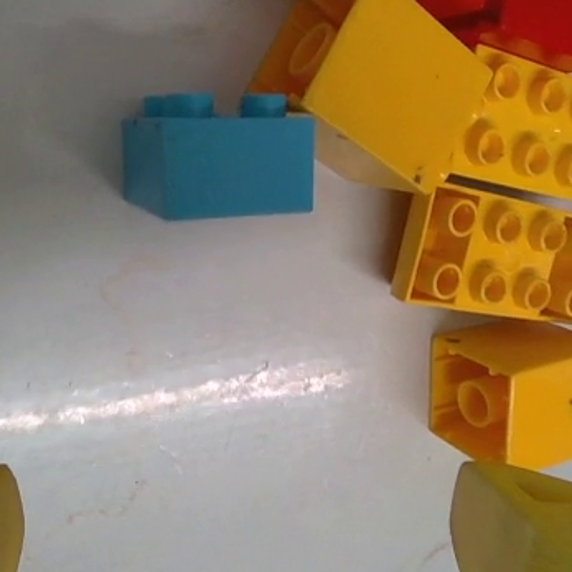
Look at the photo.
Input: If the wrist rolled 180 degrees so the camera is upside down, would the yellow brick near (x=358, y=58) show up to the right or left of the blue brick near (x=196, y=162)?
Output: Left
Input: If the yellow brick near (x=358, y=58) were turned to face the blue brick near (x=196, y=162), would it be facing to the left or right in the photo?
Output: Left
Input: With image rows numbered from the top starting at zero, is the row number of the blue brick near (x=196, y=162) smaller than that of the yellow brick near (x=358, y=58)?
Output: No
Input: Were the photo printed and hung upside down on a wall, which of the blue brick near (x=196, y=162) or the yellow brick near (x=358, y=58) would be seen nearer the ceiling?
Output: The blue brick
